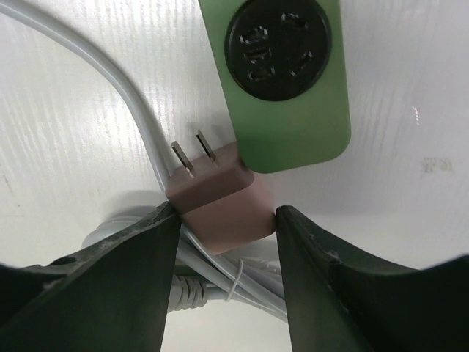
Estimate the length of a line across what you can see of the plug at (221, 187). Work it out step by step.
True span ≈ 3.9 cm
Opposite edges: (182, 217), (248, 168)
Span in pixels = √((248 − 182)² + (217 − 168)²) = 82 px
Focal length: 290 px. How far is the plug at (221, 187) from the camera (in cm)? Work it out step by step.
Distance from the camera = focal length × true span / span in pixels = 290 × 3.9 / 82 = 13.8 cm
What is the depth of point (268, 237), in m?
0.173
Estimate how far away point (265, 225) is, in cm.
13.8
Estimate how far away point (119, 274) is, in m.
0.071
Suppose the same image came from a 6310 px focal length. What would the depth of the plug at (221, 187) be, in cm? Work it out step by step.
Distance from the camera = focal length × true span / span in pixels = 6310 × 3.9 / 82 = 300.1 cm
